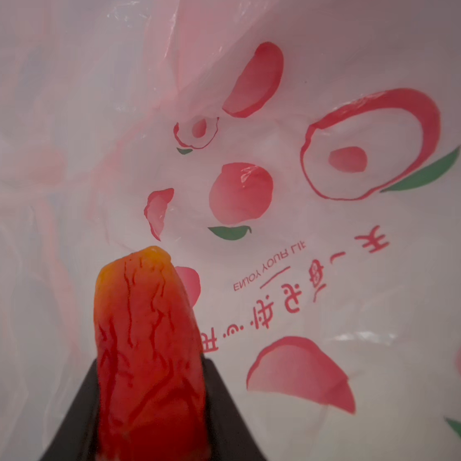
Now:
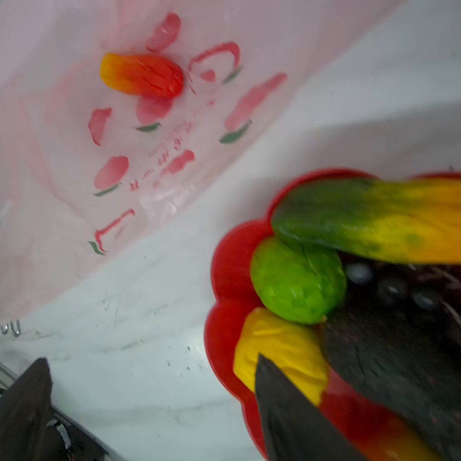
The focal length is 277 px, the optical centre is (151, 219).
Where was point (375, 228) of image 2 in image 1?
out of view
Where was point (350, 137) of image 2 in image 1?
out of view
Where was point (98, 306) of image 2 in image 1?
hidden
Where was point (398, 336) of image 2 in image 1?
out of view
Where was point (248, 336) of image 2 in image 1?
out of view
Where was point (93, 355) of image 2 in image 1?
out of view
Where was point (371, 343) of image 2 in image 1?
out of view
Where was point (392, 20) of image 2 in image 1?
out of view
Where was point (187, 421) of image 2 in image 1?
out of view
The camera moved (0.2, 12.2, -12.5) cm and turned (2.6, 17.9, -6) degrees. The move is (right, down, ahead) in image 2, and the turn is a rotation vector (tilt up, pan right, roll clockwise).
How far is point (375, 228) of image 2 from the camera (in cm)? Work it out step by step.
In image 1: out of view, so can't triangulate
Depth ~ 16.7 cm
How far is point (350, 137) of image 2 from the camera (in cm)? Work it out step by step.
In image 1: out of view, so can't triangulate
Depth ~ 24.4 cm
